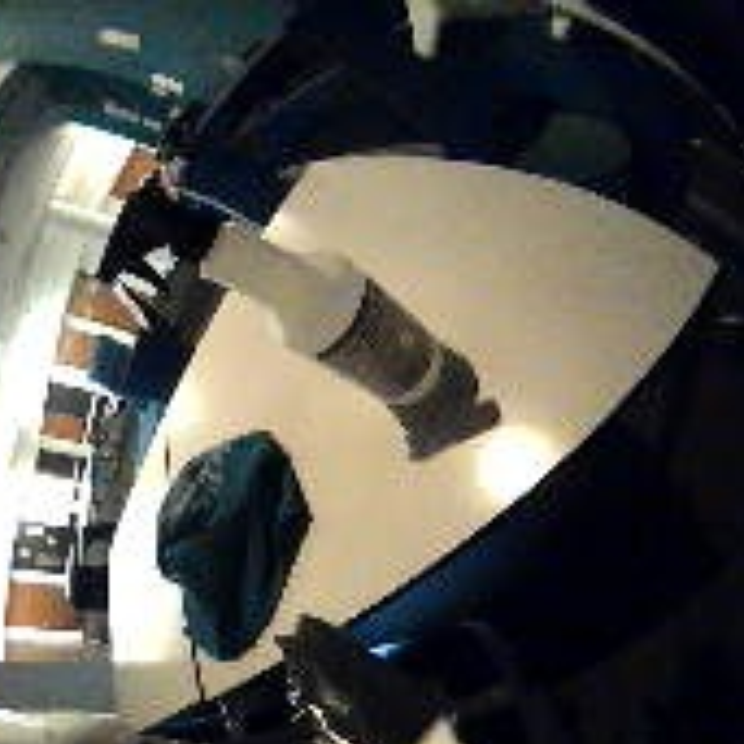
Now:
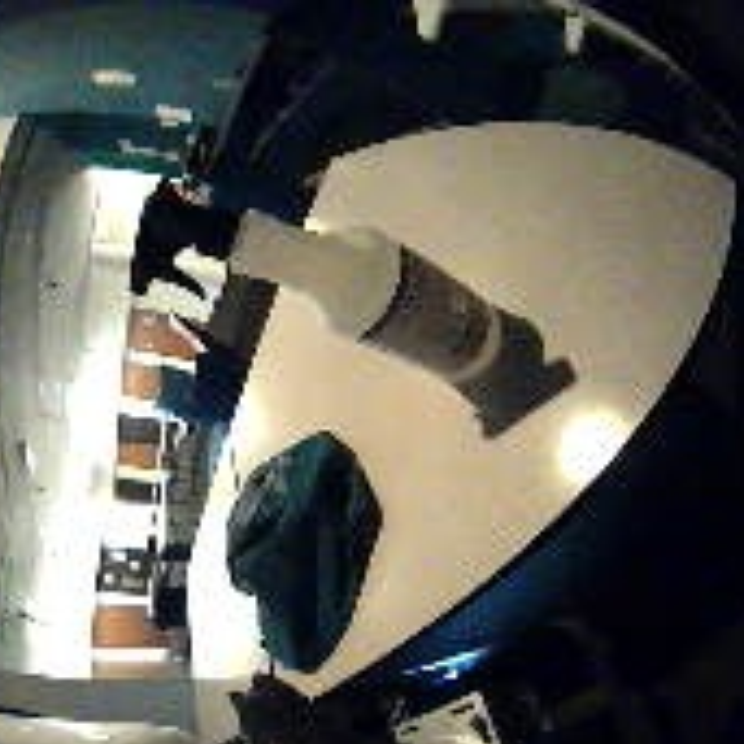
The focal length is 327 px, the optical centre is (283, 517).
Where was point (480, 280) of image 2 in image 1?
[430, 315]
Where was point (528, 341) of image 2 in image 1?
[464, 379]
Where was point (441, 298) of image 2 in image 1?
[393, 331]
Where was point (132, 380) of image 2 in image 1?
[67, 347]
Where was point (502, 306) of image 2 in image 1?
[447, 343]
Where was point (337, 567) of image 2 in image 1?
[265, 563]
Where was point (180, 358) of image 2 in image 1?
[120, 330]
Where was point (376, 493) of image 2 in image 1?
[306, 497]
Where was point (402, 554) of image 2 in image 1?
[326, 556]
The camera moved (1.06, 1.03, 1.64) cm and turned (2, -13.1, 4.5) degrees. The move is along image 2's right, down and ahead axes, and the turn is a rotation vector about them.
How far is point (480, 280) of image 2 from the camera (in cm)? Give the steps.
Same point in image 1: (430, 315)
Lens distortion: too large to triangulate
Estimated depth ≈ 23.1 cm
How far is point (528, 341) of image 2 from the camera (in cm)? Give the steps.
Same point in image 1: (464, 379)
Lens distortion: too large to triangulate
Estimated depth ≈ 19.6 cm
